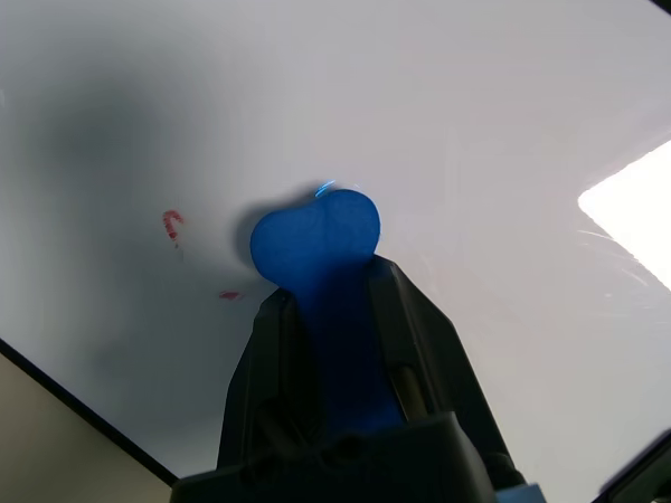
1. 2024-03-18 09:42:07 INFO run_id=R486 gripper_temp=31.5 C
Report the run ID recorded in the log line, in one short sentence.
The run ID is R486.
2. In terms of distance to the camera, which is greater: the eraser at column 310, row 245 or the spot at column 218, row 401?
The spot at column 218, row 401
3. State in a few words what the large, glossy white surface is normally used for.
Writing and drawing with markers
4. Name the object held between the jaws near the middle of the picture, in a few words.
A blue eraser or wiping pad
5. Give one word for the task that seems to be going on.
Wiping
